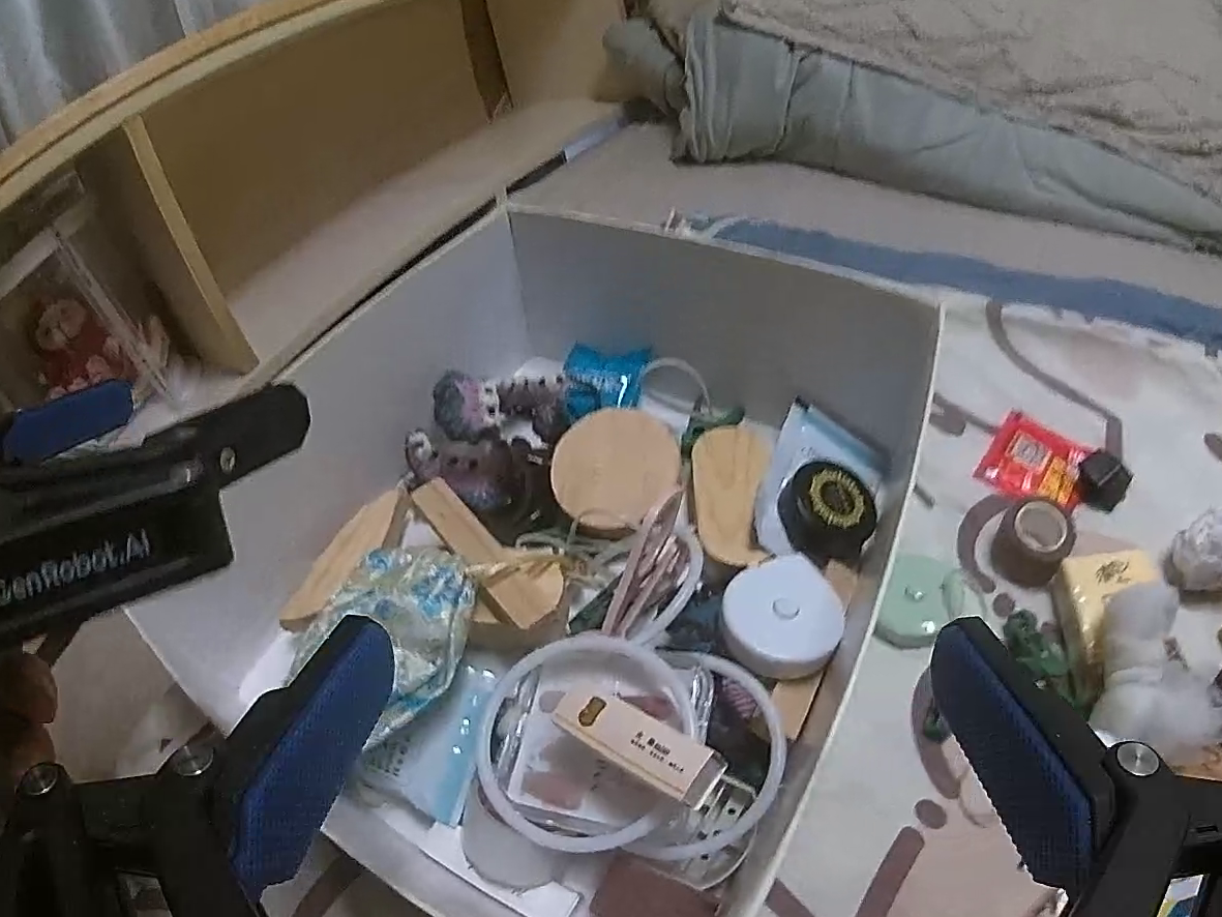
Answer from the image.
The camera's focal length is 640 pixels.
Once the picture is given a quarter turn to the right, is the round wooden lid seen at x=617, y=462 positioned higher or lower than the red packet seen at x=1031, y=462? higher
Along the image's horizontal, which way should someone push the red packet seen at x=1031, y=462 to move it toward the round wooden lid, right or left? left
